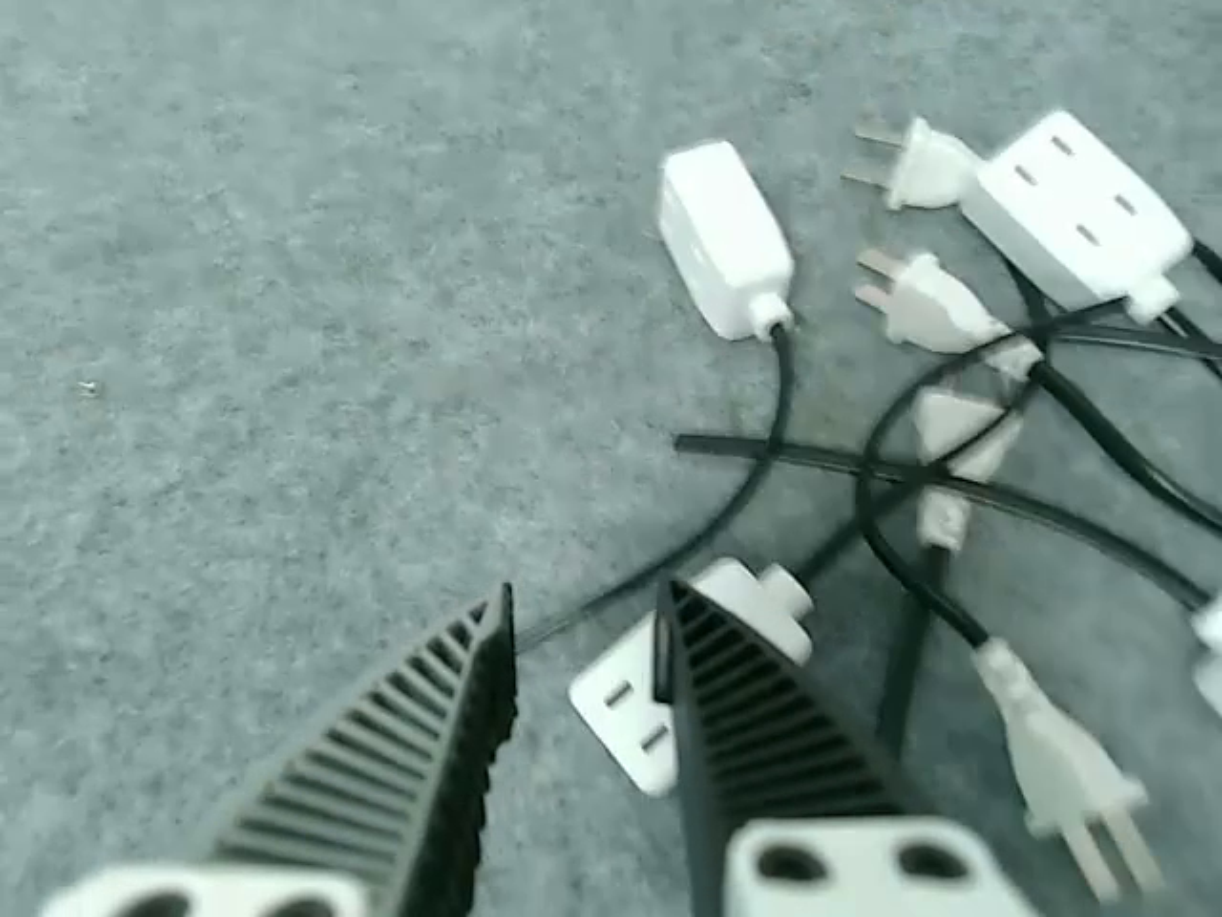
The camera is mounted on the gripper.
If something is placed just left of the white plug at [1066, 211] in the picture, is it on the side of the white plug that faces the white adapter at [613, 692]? yes
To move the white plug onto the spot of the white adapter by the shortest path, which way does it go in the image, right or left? left
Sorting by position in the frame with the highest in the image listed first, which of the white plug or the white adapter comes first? the white plug
